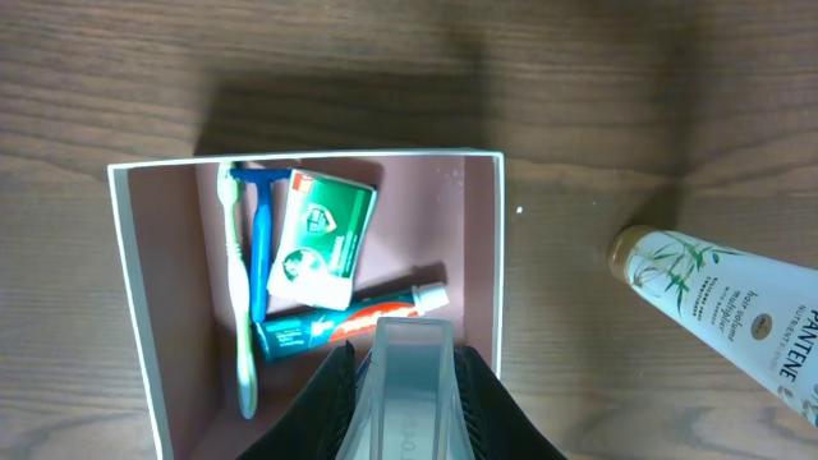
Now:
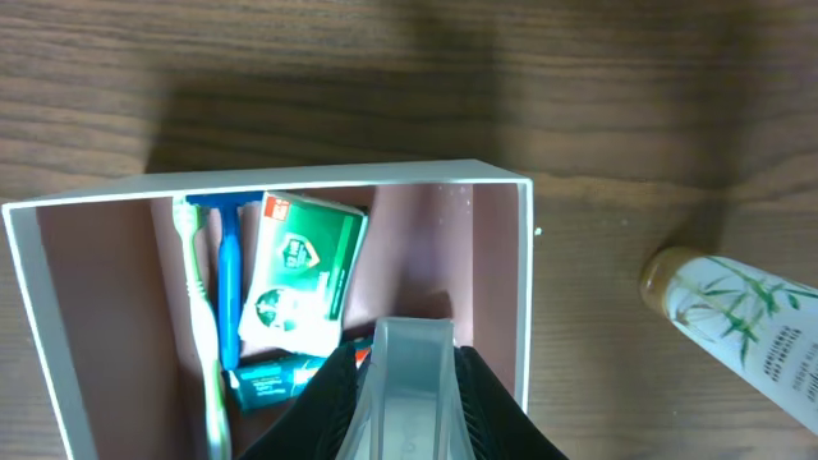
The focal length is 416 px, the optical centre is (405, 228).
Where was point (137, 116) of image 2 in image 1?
[190, 108]
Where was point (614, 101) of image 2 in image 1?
[583, 101]
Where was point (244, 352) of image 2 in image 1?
[270, 306]
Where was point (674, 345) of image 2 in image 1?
[639, 313]
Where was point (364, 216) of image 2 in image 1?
[374, 191]
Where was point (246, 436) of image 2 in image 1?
[269, 382]
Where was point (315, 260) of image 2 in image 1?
[332, 226]
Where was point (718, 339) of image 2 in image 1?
[663, 293]
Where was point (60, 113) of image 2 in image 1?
[129, 105]
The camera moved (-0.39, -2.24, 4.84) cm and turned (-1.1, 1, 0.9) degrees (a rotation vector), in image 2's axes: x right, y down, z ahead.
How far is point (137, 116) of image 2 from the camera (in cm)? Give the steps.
Match in image 1: (190, 108)
Lens distortion: small
Without the rotation = (190, 108) rotated by (1.1, -1, -0.9) degrees = (177, 102)
Shift in x = 177 - 137 = 40 px
Pixels from centre = 177 - 405 = -228 px
Depth = (focal length × move right - pixels from centre × move ahead) / shift = (416 × (-0.39) - (-228) × 4.84) / 40 = (-162.24 - (-1103.52)) / 40 = 941.28 / 40 = 23.5 cm
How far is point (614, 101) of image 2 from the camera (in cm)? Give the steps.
Match in image 1: (583, 101)
Lens distortion: small
Without the rotation = (583, 101) rotated by (1.1, -1, -0.9) degrees = (573, 90)
Shift in x = 573 - 614 = -41 px
Pixels from centre = 573 - 405 = 168 px
Depth = (focal length × move right - pixels from centre × move ahead) / shift = (416 × (-0.39) - 168 × 4.84) / (-41) = (-162.24 - 813.12) / (-41) = -975.36 / (-41) = 23.8 cm
